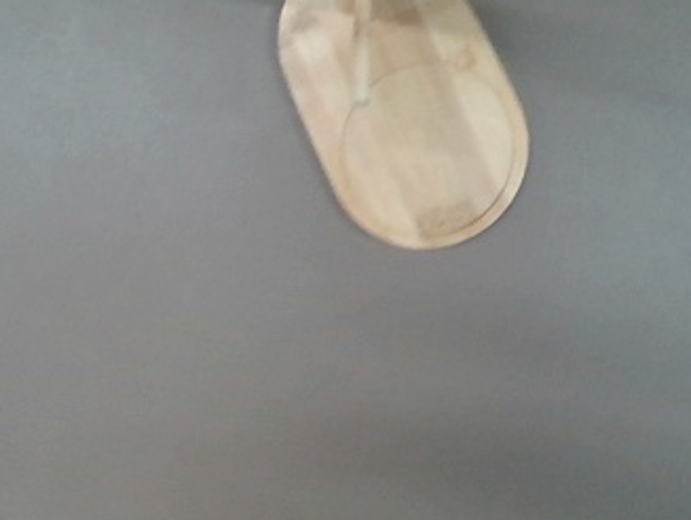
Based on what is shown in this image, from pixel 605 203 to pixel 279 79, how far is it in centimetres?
24.5

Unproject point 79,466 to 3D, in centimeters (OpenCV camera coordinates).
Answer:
(-20.3, 15.7, 59.6)

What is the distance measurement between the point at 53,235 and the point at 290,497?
264 millimetres

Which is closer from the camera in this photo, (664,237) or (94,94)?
(94,94)

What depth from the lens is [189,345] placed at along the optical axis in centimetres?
59.6

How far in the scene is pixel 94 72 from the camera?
22.72 inches

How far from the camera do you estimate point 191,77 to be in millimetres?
583

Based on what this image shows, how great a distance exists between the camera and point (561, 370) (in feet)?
2.03

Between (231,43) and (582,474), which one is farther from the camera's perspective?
(582,474)

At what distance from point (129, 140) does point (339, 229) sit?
16.4 cm

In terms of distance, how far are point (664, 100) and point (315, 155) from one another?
24.2 cm

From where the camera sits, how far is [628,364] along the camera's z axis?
2.039 ft

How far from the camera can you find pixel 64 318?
587mm

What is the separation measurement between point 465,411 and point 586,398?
87 mm

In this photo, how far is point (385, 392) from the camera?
60.9 centimetres

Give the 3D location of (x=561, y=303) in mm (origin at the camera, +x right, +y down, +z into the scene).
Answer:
(152, 32, 615)

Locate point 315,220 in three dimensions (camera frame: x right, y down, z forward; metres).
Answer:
(-0.023, -0.028, 0.597)

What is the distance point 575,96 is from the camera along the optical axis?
60.5cm

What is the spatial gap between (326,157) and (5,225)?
0.787 feet

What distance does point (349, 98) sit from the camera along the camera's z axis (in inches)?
23.06
